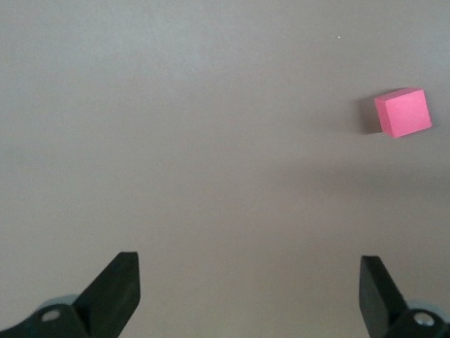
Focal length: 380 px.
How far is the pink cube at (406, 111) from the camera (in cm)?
54.7
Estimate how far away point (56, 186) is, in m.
0.642
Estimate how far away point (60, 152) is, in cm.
63.2
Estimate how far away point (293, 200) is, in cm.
64.5
